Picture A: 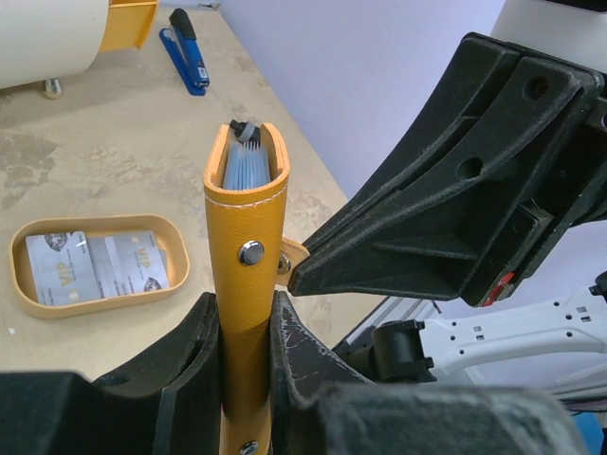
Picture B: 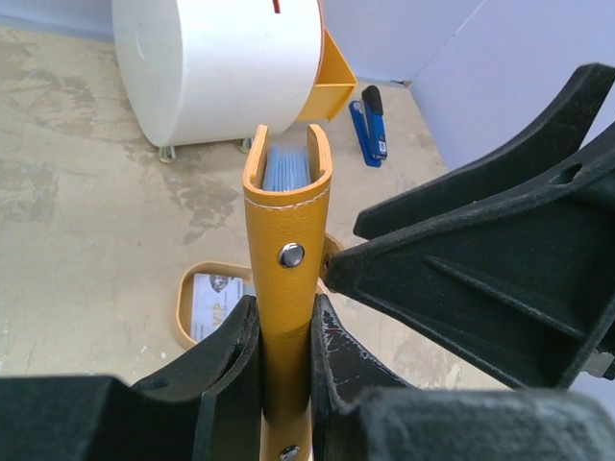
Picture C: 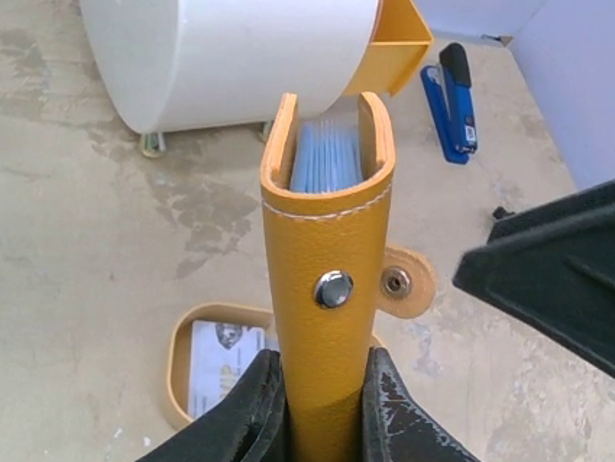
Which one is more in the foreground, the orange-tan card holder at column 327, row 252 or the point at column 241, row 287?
orange-tan card holder at column 327, row 252
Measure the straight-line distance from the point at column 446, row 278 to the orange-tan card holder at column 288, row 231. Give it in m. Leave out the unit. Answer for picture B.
0.063
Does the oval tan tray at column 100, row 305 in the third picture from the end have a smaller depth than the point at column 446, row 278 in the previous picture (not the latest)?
no
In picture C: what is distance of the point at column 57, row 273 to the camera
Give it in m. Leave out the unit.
0.508
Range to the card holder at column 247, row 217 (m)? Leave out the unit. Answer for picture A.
0.093
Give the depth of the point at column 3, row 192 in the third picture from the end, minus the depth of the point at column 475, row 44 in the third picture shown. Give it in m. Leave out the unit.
-0.478
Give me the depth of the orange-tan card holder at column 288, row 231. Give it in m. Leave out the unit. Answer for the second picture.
0.095
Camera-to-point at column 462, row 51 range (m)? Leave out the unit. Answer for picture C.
0.780
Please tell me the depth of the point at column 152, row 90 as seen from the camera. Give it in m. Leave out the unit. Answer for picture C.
0.495
